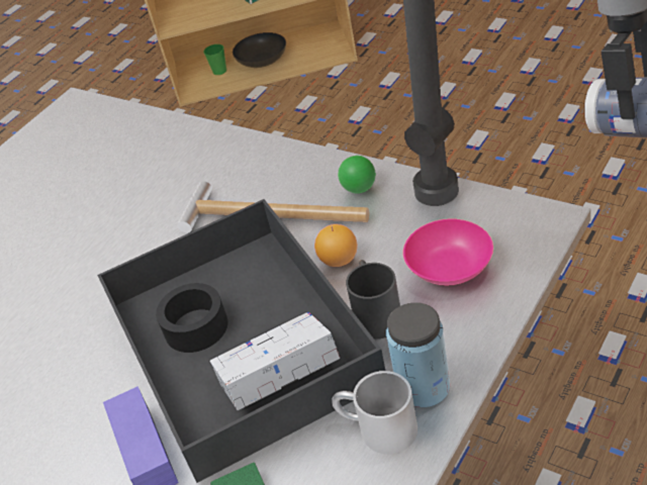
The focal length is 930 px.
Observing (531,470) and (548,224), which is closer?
(548,224)

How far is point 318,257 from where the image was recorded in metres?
1.496

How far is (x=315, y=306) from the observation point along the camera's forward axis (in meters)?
1.455

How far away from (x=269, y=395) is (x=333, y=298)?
0.172m

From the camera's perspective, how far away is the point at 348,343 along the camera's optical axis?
1.389m

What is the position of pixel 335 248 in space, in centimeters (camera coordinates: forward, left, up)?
(147.2, -1.8, -0.9)

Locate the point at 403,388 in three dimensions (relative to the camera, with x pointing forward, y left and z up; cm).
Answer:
(123.9, -10.7, -19.4)

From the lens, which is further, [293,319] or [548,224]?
[548,224]

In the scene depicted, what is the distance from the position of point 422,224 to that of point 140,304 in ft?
1.590

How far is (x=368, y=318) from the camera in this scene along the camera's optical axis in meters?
1.360

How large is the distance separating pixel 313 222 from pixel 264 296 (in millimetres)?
184

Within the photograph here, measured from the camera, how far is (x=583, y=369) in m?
2.145

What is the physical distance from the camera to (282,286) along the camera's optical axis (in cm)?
150.1

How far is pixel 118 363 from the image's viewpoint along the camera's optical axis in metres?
1.443

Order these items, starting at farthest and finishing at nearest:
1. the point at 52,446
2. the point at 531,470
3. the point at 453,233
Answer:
the point at 531,470 > the point at 453,233 > the point at 52,446

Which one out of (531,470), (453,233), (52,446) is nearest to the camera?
(52,446)

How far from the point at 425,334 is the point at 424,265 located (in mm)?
298

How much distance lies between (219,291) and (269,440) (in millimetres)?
322

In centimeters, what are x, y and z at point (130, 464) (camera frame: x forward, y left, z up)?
(123.4, 25.6, -29.4)

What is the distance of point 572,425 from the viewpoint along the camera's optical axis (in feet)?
6.692

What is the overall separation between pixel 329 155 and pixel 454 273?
404mm

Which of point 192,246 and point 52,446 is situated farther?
point 192,246

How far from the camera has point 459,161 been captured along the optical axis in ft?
9.092
